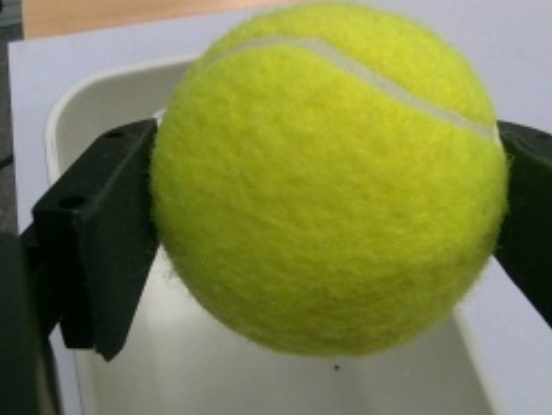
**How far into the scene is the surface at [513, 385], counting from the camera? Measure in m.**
I'd say 0.21 m.

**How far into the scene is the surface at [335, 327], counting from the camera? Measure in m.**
I'd say 0.08 m.

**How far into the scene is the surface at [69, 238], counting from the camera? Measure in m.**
I'd say 0.07 m.

